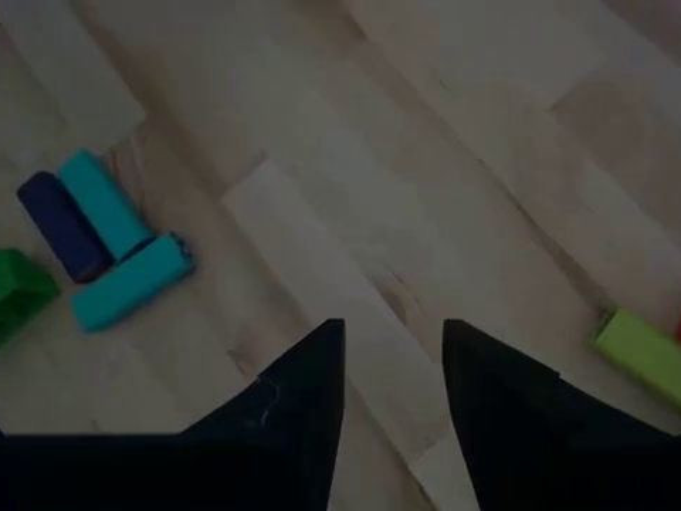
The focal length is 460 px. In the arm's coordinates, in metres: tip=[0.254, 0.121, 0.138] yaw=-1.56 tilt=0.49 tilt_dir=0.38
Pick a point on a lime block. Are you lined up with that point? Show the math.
Lime block: pixel (676, 372)
Spot straight below the gripper: (423, 316)
Offset right in the picture ≈ 0.121 m
Offset up in the picture ≈ -0.026 m
Picture right, in the arm's axes = (cos(yaw), sin(yaw)) = (cos(-1.56), sin(-1.56)) = (0.011, -1.000)
Picture up, in the arm's axes = (-sin(yaw), cos(yaw)) = (1.000, 0.011)
Move = offset right * picture right + offset up * picture up = 0.121 * (0.011, -1.000) + (-0.026) * (1.000, 0.011) = (-0.025, -0.121) m
New position = tip + move = (0.254, 0.121) + (-0.025, -0.121) = (0.229, 0.000) m
Length of the move = sqrt((-0.025)^2 + (-0.121)^2) = 0.124 m
Lined up (within 0.02 m)? 0.124 >= 0.02, so no
